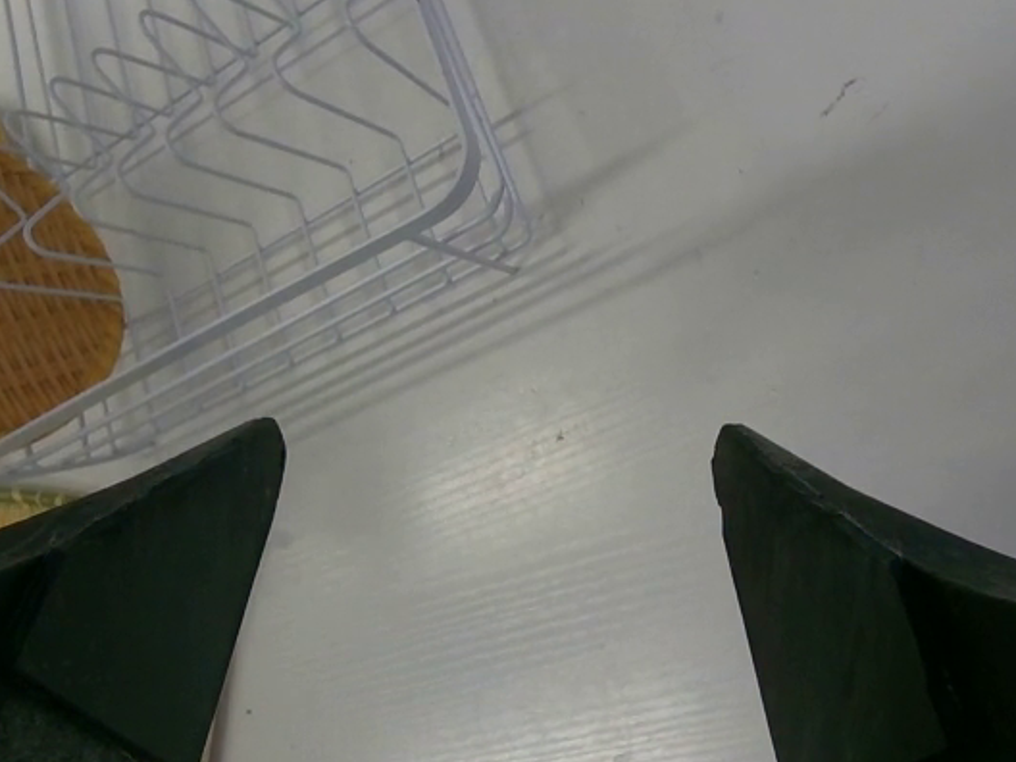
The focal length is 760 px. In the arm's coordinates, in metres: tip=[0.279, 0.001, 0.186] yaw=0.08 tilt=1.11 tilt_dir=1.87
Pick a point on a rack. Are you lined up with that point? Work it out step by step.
Rack: at (229, 70)
Where the gripper would land if lowered straight down: (683, 466)
Gap right in the image ≈ -0.243 m
Gap up in the image ≈ 0.222 m
Image right, in the arm's axes = (cos(yaw), sin(yaw)) = (cos(0.08), sin(0.08)) = (0.997, 0.080)
Image up, in the arm's axes = (-sin(yaw), cos(yaw)) = (-0.080, 0.997)
Move = gap right × image right + gap up × image up = -0.243 × (0.997, 0.080) + 0.222 × (-0.080, 0.997) = (-0.260, 0.202) m
New position = tip + move = (0.279, 0.001) + (-0.260, 0.202) = (0.019, 0.203) m
Distance to move = √((-0.260)² + 0.202²) = 0.329 m
Lined up (within 0.02 m)? 0.329 ≥ 0.02, so no
